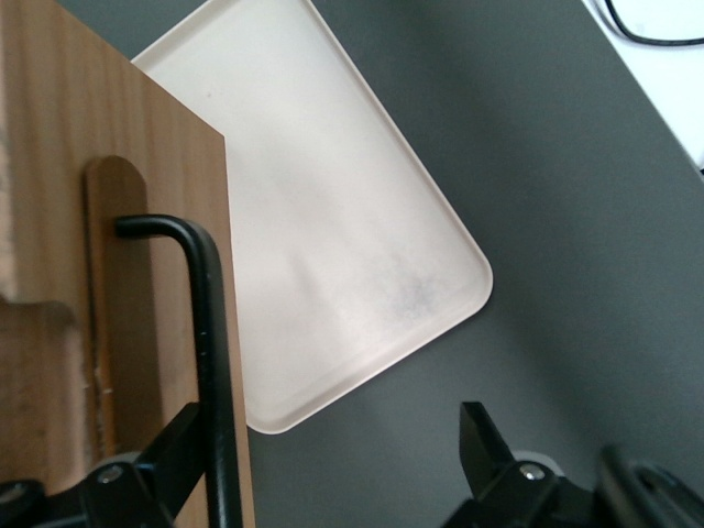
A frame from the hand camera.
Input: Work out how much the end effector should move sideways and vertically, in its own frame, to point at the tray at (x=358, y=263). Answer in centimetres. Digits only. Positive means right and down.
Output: (0.9, -2.3)
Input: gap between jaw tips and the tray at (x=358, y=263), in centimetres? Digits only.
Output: 24.2
